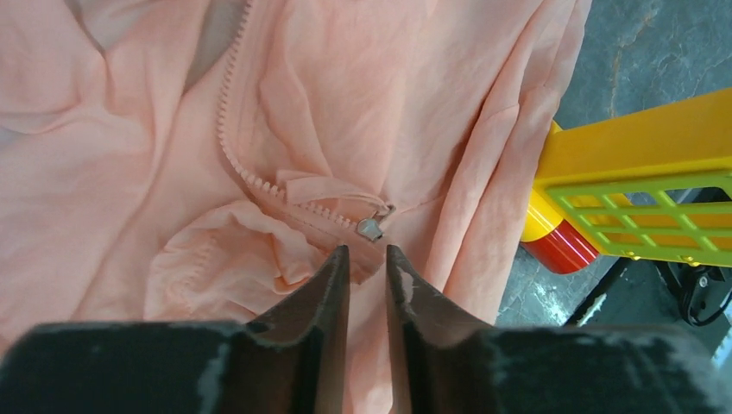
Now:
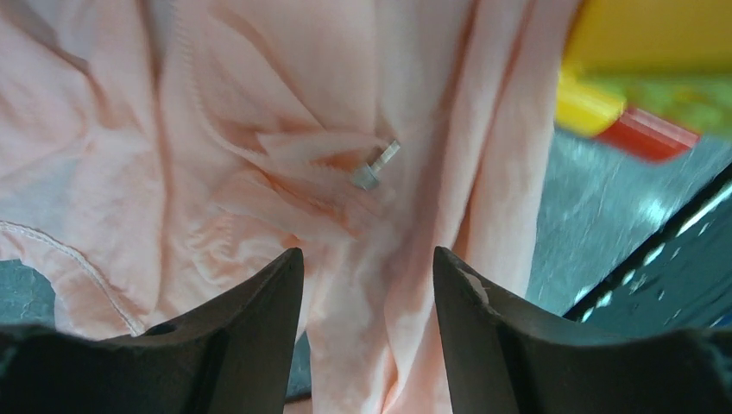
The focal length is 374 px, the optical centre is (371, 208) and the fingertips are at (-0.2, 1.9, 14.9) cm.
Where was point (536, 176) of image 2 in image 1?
[507, 262]
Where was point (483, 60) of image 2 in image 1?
[478, 163]
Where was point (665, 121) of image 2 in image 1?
[581, 239]
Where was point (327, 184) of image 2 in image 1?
[332, 229]
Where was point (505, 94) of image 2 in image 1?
[489, 191]
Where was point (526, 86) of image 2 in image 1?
[508, 188]
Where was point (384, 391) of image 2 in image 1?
out of view
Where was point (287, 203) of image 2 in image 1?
[290, 239]
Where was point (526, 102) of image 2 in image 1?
[506, 199]
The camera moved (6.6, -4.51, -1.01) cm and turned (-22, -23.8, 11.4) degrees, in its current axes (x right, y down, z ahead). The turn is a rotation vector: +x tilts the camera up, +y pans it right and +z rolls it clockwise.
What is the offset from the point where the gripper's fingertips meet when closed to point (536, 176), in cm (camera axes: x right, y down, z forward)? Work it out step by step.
Match in image 1: (507, 262)
Lens distortion: small
Without the rotation = (507, 262) rotated by (22, 23.8, -11.4) degrees = (736, 50)
Disparity in x = 736 − 536 = 200 px
Pixels from centre = 736 − 371 = 365 px
Depth = (focal length × move right − pixels from centre × move ahead) ÷ disparity = (374 × 6.6 − 365 × (-1.01)) ÷ 200 = (2468.4 − (-368.65)) ÷ 200 = 2837.05 ÷ 200 = 14.2 cm
Right of the camera = (x − centre x) × depth ÷ focal length = (536 − 371) × 14.2 ÷ 374 = 6.3 cm
Down from the camera = (y − centre y) × depth ÷ focal length = (176 − 208) × 14.2 ÷ 374 = -1.2 cm
Offset = (right, down, depth) − fingertips = (6.3, -1.2, 14.2) − (-0.2, 1.9, 14.9) = (6.5, -3.1, -0.7) cm
Would the fingertips close on that exact spot? no
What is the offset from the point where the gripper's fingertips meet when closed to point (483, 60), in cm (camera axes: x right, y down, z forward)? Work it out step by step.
Match in image 1: (478, 163)
Lens distortion: small
Without the rotation = (478, 163) rotated by (22, 23.8, -11.4) degrees = (688, -89)
Disparity in x = 688 − 483 = 205 px
Pixels from centre = 688 − 371 = 317 px
Depth = (focal length × move right − pixels from centre × move ahead) ÷ disparity = (374 × 6.6 − 317 × (-1.01)) ÷ 205 = (2468.4 − (-320.17)) ÷ 205 = 2788.57 ÷ 205 = 13.6 cm
Right of the camera = (x − centre x) × depth ÷ focal length = (483 − 371) × 13.6 ÷ 374 = 4.1 cm
Down from the camera = (y − centre y) × depth ÷ focal length = (60 − 208) × 13.6 ÷ 374 = -5.4 cm
Offset = (right, down, depth) − fingertips = (4.1, -5.4, 13.6) − (-0.2, 1.9, 14.9) = (4.3, -7.3, -1.3) cm
Would the fingertips close on that exact spot? no
